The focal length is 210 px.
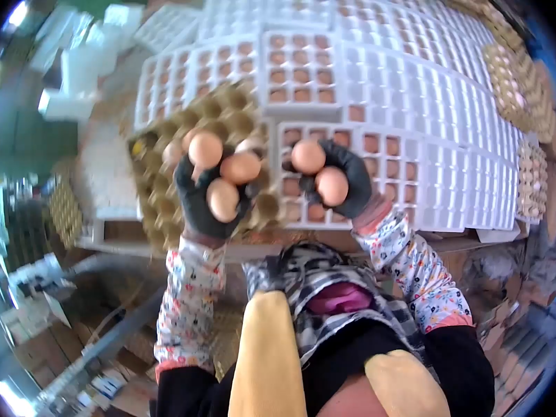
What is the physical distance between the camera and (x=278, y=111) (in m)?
0.460

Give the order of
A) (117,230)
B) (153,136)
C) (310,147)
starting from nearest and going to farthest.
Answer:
1. (310,147)
2. (153,136)
3. (117,230)

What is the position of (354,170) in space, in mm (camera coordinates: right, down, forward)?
(95, -48, 252)

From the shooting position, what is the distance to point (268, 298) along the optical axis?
0.250 meters

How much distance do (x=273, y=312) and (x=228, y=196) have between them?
14.8cm

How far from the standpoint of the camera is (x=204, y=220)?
260 mm

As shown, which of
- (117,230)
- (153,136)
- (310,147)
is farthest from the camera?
(117,230)

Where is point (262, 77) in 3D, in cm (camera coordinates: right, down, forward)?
(-3.7, -31.8, 44.8)

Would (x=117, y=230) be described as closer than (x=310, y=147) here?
No

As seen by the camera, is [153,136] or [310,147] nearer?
[310,147]

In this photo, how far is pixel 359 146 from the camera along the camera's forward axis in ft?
1.485

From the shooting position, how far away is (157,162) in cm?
36.4

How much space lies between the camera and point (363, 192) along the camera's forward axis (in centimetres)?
25.6

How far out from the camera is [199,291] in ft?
0.879

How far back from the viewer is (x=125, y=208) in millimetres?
600

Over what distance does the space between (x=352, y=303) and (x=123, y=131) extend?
785 mm

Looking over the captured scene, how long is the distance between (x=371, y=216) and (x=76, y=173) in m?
1.030

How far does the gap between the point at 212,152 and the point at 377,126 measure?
15.85 inches

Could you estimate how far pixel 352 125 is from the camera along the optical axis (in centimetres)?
45.0

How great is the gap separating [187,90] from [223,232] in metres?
0.412

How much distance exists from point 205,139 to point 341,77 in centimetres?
40.6

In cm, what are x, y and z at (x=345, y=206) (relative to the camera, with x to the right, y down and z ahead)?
(9.1, -0.2, 27.8)
